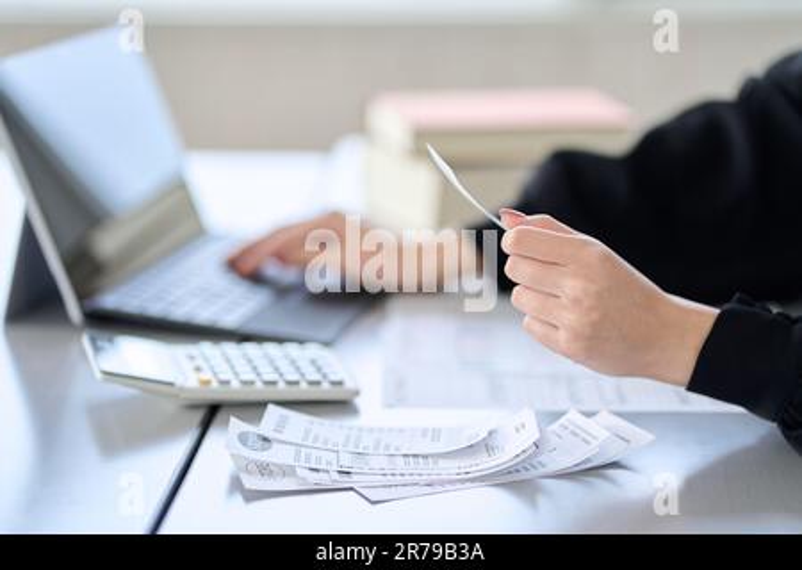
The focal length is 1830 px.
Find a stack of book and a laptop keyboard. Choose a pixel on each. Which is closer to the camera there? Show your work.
Stack of book: pixel (476, 146), depth ≈ 159.9 cm
Laptop keyboard: pixel (189, 289), depth ≈ 123.8 cm
Comparison: 123.8 < 159.9
Closer to the camera: laptop keyboard
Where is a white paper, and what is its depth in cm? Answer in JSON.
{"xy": [501, 367], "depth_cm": 112.6}
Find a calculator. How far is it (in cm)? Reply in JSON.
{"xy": [220, 369], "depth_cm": 106.7}
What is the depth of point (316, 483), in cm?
95.2
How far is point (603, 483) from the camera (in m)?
0.97
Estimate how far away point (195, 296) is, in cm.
122.4
